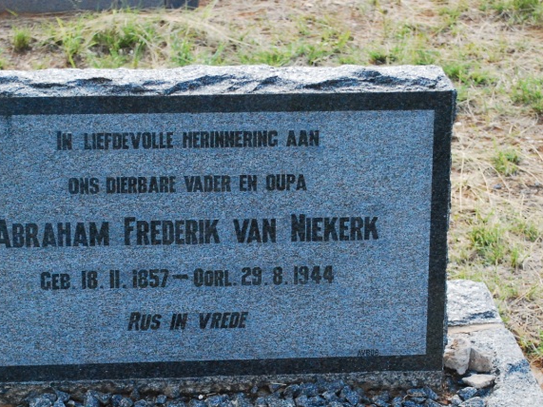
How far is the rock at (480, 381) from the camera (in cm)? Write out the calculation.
Endpoints: (461, 380), (494, 382)
Actual size ≈ 5.2 cm
Size in the image = √((494 − 461)² + (382 − 380)²) = 33 px
Focal length ≈ 1540 px
Distance from the camera = focal length × actual size / size in the image = 1540 × 5.2 / 33 = 242.7 cm
